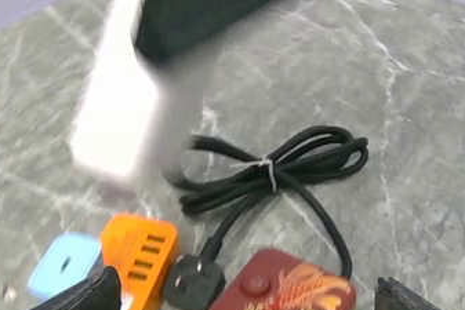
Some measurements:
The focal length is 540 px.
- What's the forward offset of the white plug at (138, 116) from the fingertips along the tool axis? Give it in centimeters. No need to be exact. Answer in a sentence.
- I'd say 4 centimetres.
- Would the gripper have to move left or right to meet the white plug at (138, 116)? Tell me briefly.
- left
